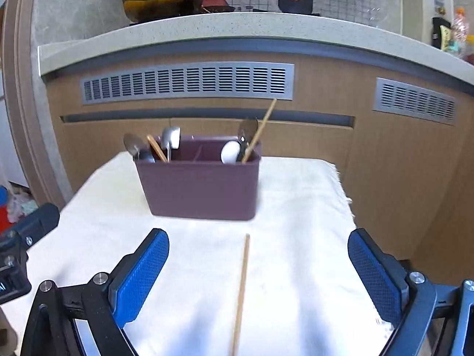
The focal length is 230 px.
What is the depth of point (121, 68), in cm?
45.2
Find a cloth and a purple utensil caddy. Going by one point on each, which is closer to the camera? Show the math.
Cloth: at (313, 329), depth ≈ 18.6 cm
Purple utensil caddy: at (199, 187), depth ≈ 31.0 cm
Compare the depths: 18.6 < 31.0
Answer: cloth
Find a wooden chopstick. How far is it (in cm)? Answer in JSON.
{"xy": [246, 249], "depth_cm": 29.1}
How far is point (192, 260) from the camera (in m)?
0.269
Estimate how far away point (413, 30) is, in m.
0.694
